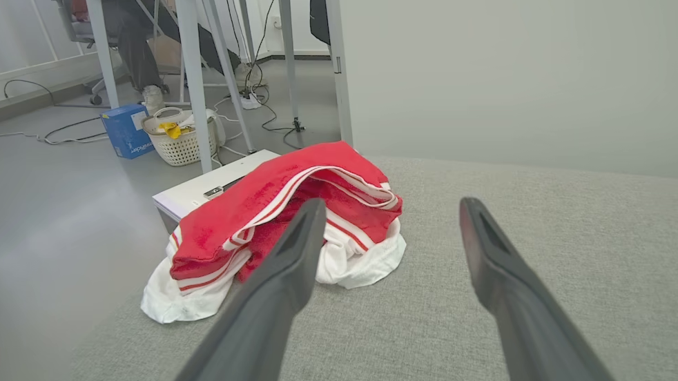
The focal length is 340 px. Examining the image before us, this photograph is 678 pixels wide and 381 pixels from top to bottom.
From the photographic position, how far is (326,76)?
7.674 feet

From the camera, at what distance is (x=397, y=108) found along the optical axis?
0.673m

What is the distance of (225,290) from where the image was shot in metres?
0.284

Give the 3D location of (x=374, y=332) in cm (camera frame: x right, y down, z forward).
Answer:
(2.5, 9.9, 23.3)

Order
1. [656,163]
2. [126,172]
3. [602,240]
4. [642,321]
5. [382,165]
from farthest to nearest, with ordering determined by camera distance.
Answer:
[126,172] → [656,163] → [382,165] → [602,240] → [642,321]

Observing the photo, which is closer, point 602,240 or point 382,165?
point 602,240

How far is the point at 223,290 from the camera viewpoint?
28.2cm

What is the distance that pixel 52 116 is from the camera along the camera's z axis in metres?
2.027

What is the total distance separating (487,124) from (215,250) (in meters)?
0.545

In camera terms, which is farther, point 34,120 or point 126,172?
point 34,120

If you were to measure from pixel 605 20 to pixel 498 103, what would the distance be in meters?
0.202

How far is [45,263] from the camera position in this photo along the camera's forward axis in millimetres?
918

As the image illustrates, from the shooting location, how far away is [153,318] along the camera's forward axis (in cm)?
27.6

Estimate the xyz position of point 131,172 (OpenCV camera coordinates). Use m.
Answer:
(-0.756, -0.065, 1.318)

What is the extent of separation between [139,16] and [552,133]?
2013mm

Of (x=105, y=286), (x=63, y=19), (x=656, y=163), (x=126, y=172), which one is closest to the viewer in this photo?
(x=656, y=163)

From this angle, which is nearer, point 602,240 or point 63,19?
point 602,240

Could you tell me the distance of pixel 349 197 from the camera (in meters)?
0.299

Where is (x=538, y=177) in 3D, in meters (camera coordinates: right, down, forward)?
(0.244, -0.017, 0.385)

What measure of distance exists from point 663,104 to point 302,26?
244.3 centimetres

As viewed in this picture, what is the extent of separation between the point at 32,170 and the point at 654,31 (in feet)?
6.398

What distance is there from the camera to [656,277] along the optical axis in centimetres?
24.2

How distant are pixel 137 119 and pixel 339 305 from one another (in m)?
1.393
